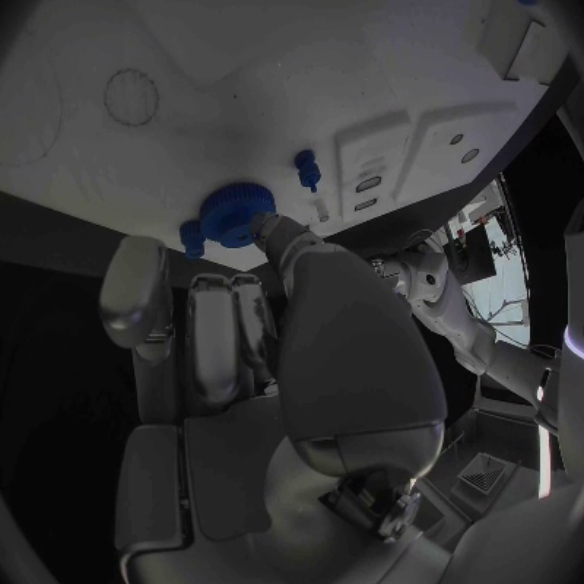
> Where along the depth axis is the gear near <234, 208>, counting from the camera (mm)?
124 mm.
